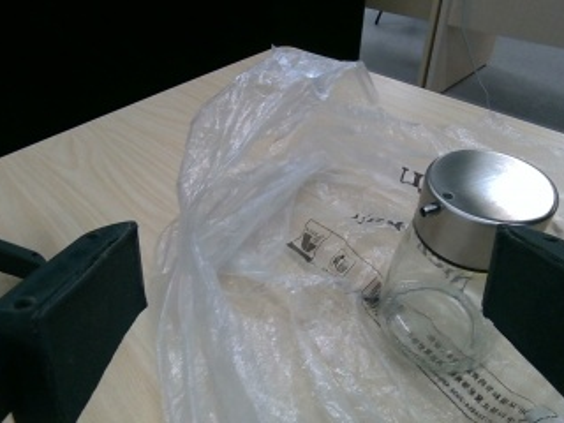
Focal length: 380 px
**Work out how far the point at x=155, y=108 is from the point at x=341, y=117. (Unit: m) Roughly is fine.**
0.25 m

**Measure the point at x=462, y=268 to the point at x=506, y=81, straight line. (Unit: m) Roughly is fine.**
2.04 m

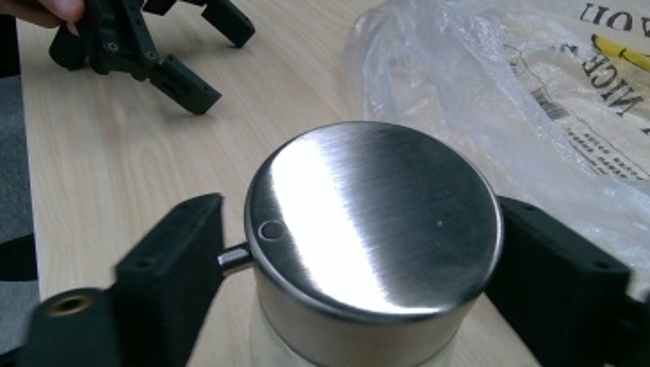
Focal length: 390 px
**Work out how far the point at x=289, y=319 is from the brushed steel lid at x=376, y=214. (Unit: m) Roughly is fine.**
0.02 m

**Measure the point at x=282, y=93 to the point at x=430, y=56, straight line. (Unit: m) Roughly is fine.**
0.12 m

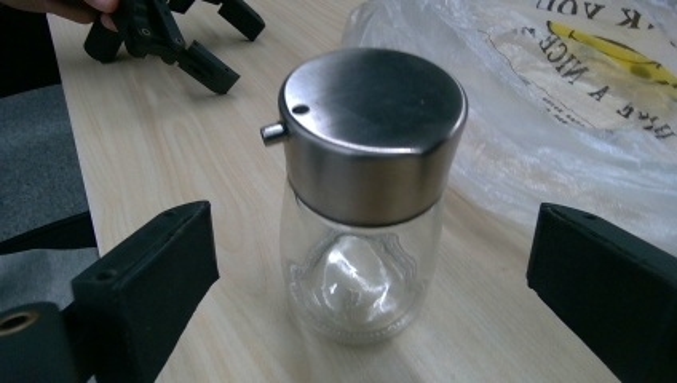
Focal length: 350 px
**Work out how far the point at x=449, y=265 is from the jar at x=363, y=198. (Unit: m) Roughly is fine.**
0.11 m

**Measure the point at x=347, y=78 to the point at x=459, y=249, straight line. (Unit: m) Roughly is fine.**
0.13 m

